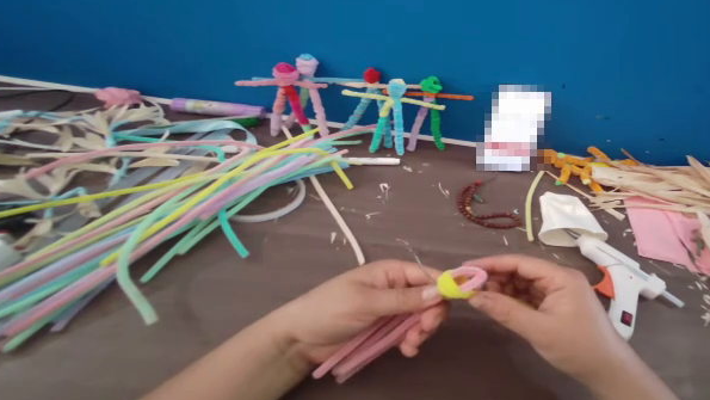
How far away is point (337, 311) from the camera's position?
0.959ft

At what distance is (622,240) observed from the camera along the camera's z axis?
1.386ft

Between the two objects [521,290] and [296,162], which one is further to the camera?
[296,162]

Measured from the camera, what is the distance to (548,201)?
43.2cm

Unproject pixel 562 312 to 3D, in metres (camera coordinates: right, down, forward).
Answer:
(0.133, 0.099, 0.256)

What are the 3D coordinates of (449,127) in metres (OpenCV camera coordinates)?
(0.123, -0.126, 0.509)

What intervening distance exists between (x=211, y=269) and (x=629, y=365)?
0.347 metres

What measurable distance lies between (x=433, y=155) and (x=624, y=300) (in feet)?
1.030

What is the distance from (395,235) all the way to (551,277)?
19.8cm

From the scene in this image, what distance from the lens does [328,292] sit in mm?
310

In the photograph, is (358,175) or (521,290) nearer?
(521,290)

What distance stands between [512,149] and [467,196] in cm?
12.8

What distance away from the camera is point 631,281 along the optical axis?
366 mm

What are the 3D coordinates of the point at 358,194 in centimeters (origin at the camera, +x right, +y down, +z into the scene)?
(0.6, -0.9, 48.2)

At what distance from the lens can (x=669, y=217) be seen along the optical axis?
438 millimetres

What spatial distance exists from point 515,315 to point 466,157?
322mm

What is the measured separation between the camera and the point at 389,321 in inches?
12.44

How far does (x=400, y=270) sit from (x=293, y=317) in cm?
7.5

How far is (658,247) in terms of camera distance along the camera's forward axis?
1.335 ft

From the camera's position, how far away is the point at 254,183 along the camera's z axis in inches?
17.85
